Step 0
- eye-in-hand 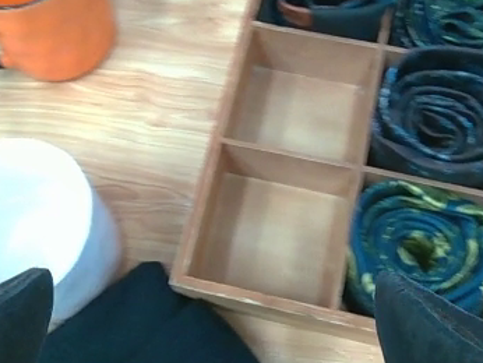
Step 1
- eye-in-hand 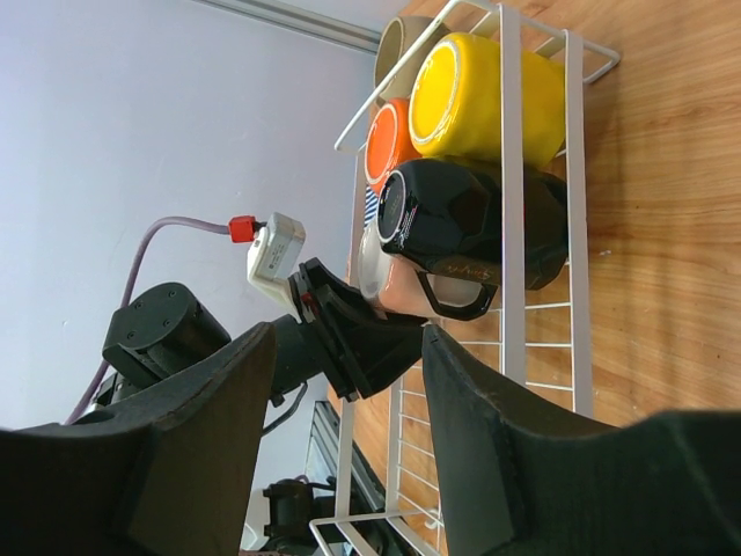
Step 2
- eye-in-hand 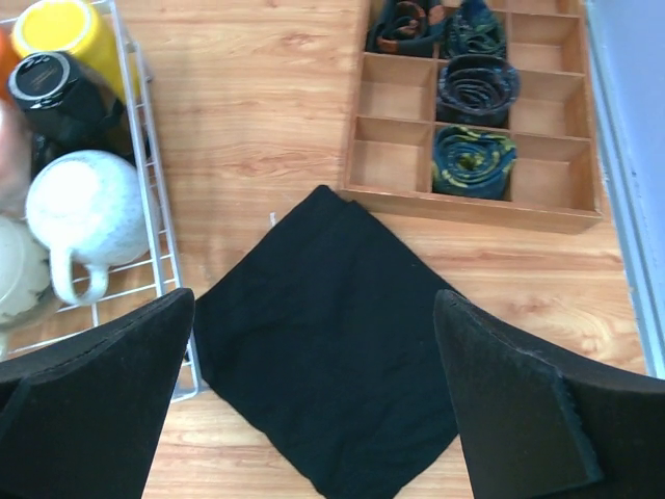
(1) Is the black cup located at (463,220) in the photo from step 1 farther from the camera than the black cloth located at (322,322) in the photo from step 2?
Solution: no
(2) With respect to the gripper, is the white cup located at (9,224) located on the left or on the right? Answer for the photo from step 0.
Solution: left
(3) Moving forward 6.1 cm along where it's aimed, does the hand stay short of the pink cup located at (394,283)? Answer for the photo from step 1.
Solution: yes
